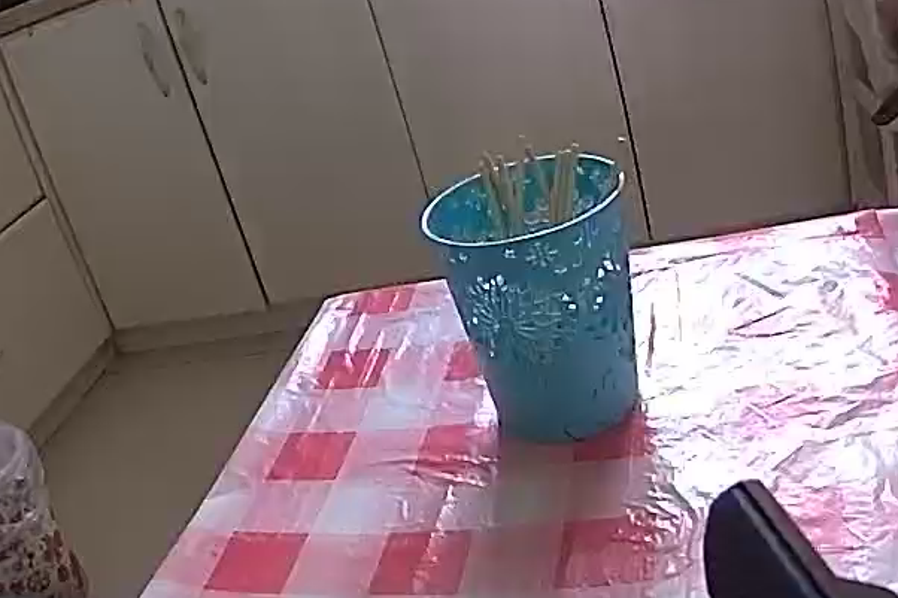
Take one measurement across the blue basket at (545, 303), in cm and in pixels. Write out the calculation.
Actual size ≈ 10.8 cm
Edges: (461, 319), (629, 287)
Size in pixels = √((629 − 461)² + (319 − 287)²) = 171 px
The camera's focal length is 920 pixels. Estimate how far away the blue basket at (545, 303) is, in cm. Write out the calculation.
Distance = focal length × actual size / size in pixels = 920 × 10.8 / 171 = 58.1 cm
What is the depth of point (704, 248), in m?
0.744
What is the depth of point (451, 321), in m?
0.775
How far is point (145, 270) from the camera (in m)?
1.844
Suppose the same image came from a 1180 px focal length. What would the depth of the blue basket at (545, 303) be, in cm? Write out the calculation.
Distance = focal length × actual size / size in pixels = 1180 × 10.8 / 171 = 74.5 cm
